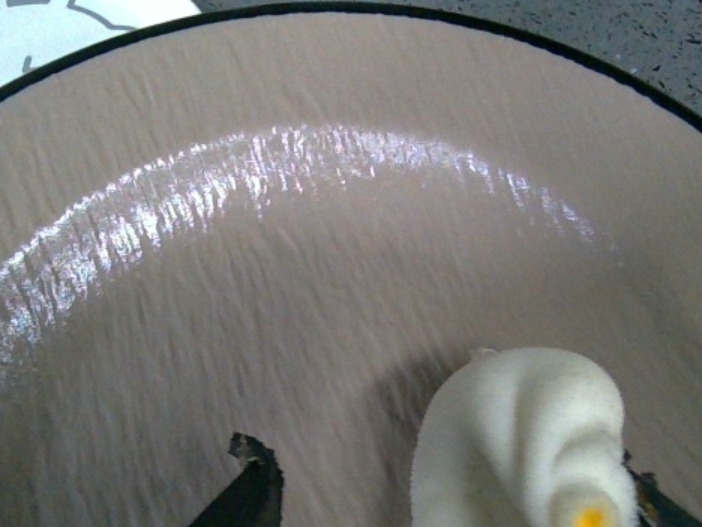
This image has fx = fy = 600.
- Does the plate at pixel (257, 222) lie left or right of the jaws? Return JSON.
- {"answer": "left"}
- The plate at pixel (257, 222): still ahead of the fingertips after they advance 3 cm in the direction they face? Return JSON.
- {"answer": true}
